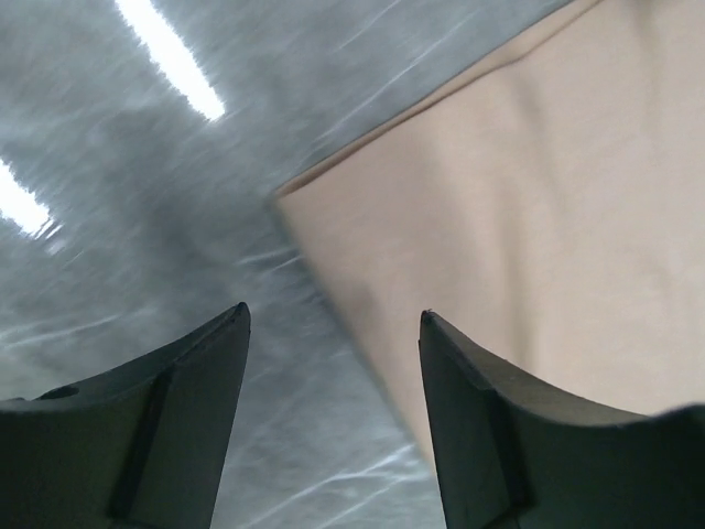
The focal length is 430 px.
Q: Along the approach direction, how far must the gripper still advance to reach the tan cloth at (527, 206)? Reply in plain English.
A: Along where the gripper points, the separation between its tips and the tan cloth at (527, 206) is 9.0 centimeters.
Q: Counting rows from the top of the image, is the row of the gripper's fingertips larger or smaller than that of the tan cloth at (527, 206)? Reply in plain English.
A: The row number is larger for the gripper's fingertips.
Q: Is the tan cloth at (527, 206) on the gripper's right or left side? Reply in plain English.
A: To bring the tool in line with the tan cloth at (527, 206), nudge it right.
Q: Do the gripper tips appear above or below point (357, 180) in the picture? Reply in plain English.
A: In the picture, the gripper tips are below point (357, 180).
